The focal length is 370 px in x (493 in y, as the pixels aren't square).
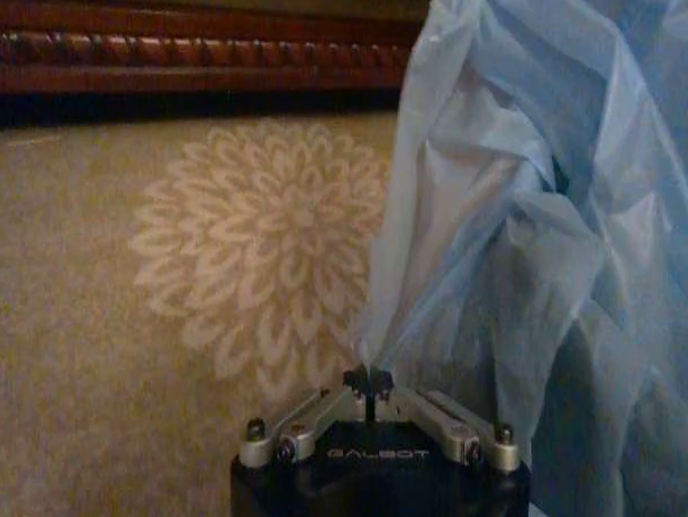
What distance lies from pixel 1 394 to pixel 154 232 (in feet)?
0.650

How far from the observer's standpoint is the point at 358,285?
493 millimetres

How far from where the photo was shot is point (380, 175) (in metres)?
0.655

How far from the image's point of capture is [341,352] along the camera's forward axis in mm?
426

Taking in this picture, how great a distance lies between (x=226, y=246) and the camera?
1.606 ft

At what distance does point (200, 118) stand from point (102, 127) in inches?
5.81

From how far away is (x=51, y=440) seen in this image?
0.319 metres

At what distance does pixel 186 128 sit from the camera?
62.5 centimetres

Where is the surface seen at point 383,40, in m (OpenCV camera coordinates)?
(0.067, -0.281, 0.634)

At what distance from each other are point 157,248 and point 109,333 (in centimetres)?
10.5

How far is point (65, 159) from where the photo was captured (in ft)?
1.733

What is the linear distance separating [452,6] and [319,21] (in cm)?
44.4

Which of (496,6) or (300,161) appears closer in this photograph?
(496,6)

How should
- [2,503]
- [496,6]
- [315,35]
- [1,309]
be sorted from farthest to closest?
[315,35] → [1,309] → [2,503] → [496,6]

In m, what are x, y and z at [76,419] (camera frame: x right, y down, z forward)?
(-0.240, 0.109, 0.332)

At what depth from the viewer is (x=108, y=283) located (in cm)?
42.3

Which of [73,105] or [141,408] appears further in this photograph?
[73,105]
